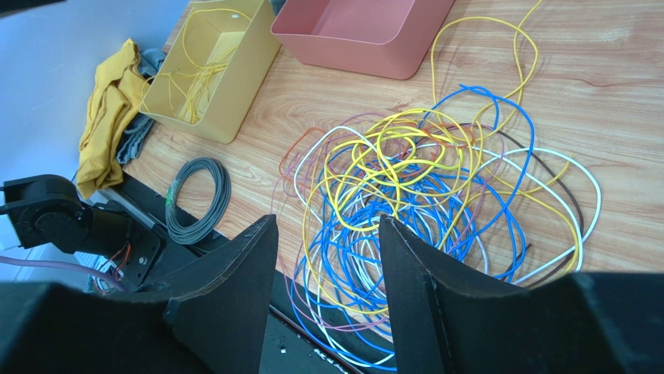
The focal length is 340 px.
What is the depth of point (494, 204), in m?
0.264
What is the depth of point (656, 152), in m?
0.223
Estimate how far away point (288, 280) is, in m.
0.343
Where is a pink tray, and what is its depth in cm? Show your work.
Position in the image: (379, 29)
Endpoints: (279, 39), (432, 39)
Size in pixels = 432 − 279 = 153 px
Physical size ≈ 17.7 cm
Distance = focal length × physical size / size in pixels = 340 × 17.7 / 153 = 39.3 cm
